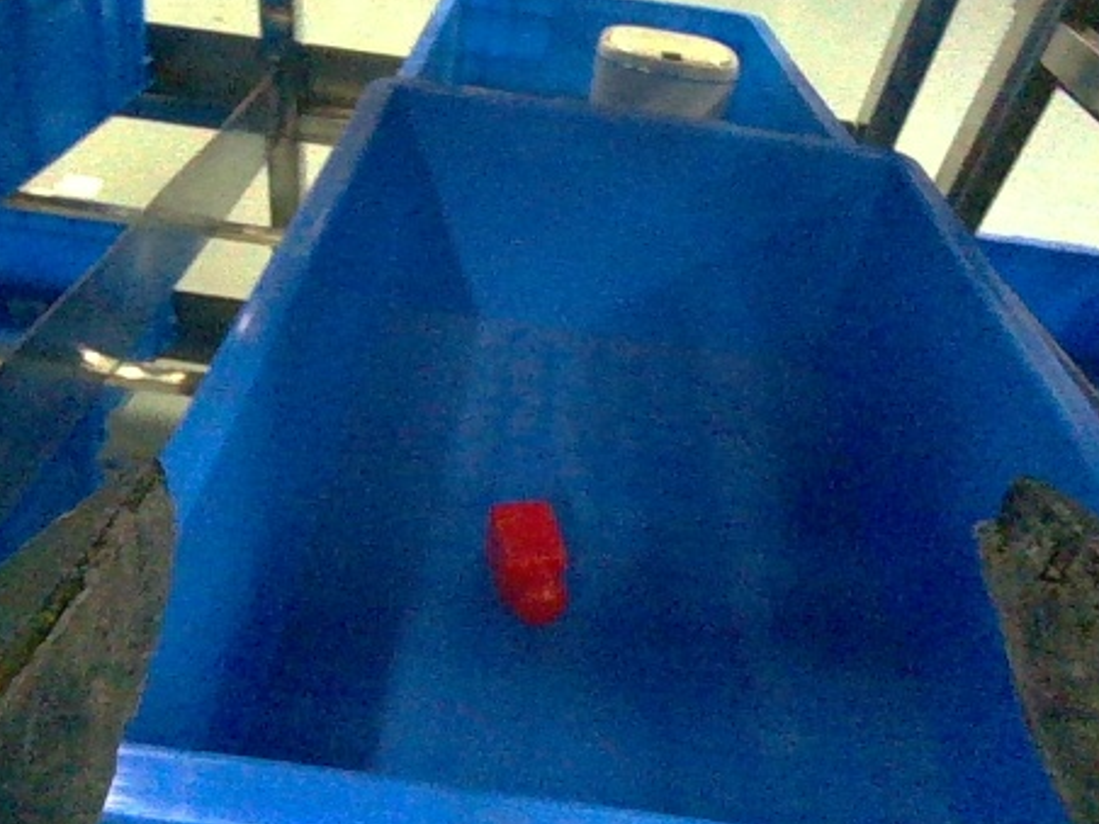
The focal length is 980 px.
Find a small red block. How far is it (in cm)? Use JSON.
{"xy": [526, 560], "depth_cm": 47.8}
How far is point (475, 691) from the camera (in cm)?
45.9
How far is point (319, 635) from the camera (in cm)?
47.3
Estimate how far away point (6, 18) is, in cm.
77.3
